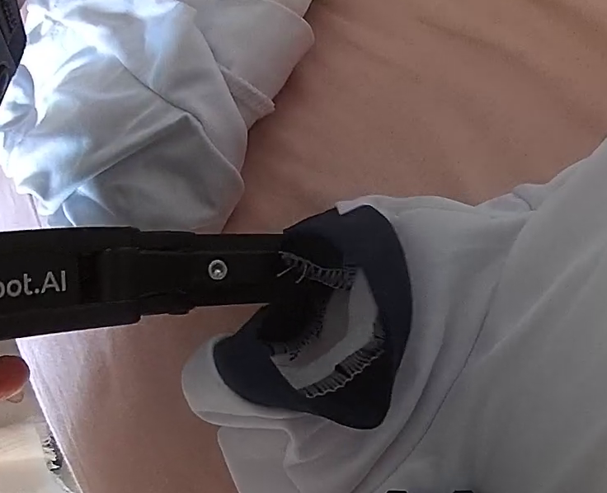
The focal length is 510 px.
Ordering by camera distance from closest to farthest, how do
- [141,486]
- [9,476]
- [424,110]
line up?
[424,110] → [141,486] → [9,476]

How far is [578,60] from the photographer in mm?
109

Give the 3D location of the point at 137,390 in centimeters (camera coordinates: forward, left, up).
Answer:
(16.6, 5.9, -4.6)

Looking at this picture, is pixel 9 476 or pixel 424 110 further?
pixel 9 476

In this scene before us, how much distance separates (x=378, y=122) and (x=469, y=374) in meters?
0.075

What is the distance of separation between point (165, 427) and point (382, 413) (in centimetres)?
7.4

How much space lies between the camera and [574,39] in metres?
0.111

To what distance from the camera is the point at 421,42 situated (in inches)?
5.56

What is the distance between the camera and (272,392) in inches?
4.88

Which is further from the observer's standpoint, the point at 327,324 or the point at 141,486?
the point at 141,486

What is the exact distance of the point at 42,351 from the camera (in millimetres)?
214

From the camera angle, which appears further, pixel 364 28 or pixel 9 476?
pixel 9 476

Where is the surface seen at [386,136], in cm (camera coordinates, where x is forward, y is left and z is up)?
(14.0, -2.2, 3.1)

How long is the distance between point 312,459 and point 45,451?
981mm

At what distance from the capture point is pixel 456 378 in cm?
11.8

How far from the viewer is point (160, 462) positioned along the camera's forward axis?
0.497 feet

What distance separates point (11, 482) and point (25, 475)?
3.6 centimetres

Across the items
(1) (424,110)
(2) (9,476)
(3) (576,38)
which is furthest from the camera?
(2) (9,476)

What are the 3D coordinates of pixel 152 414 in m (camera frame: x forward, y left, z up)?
(0.158, 0.052, -0.052)

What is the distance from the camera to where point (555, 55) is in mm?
113

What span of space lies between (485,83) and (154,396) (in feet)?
0.448

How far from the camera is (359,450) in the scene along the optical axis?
12.2 cm

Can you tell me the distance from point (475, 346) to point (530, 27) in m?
0.088
